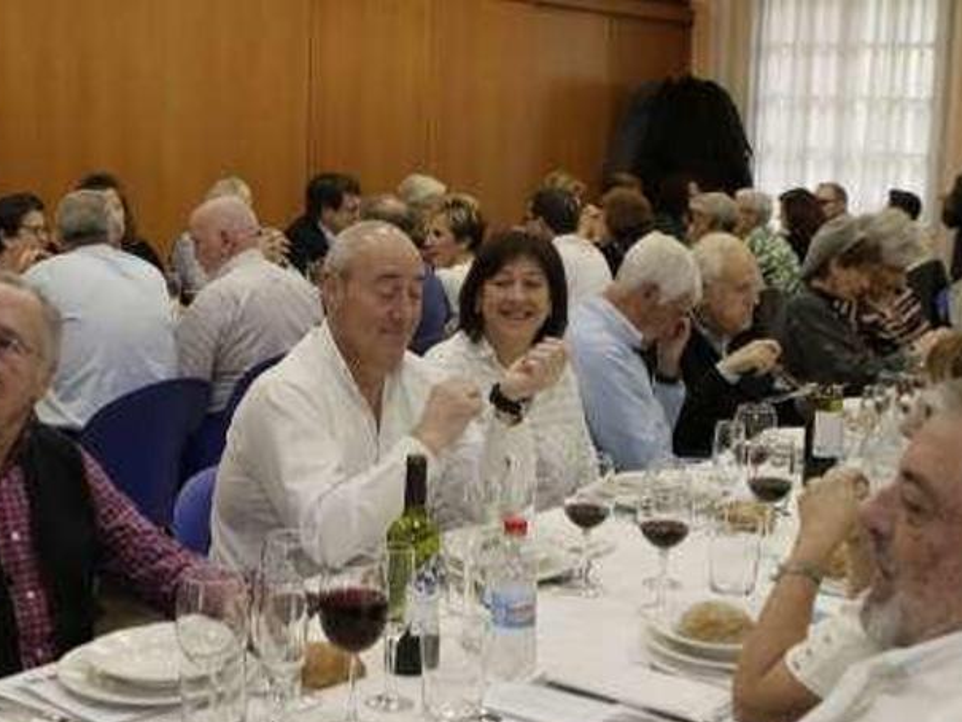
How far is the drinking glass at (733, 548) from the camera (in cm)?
277.9
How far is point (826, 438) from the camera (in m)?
3.65
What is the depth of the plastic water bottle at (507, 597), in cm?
231.4
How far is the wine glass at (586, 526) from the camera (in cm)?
292.4
